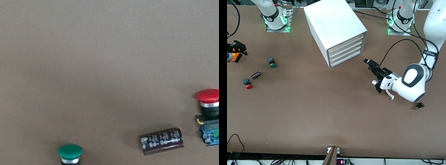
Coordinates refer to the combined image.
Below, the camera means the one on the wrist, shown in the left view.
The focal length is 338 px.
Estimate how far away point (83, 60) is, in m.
0.504
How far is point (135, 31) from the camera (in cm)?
48.8
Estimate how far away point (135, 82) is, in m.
0.506
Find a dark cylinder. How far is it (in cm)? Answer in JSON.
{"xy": [162, 141], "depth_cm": 50.3}
